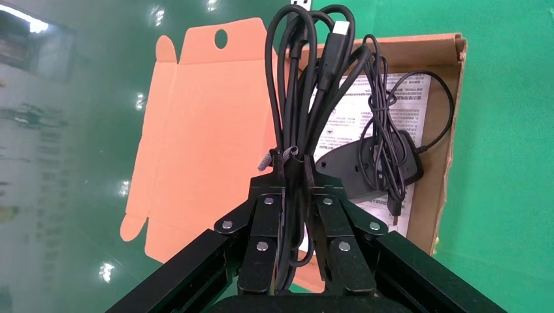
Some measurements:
### need distance pixel <61, 180> to pixel <74, 120>
(in centimetres)
about 14.6 centimetres

### Give a pixel on the box, and its distance along the optical axis in centimetres. Not visible? Then just say n/a.
<196, 137>, 40.3 centimetres

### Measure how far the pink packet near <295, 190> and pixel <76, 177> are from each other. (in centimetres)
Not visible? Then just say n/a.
n/a

### Which one is more distant from the lens: pixel <342, 266> or pixel <479, 115>?
pixel <479, 115>

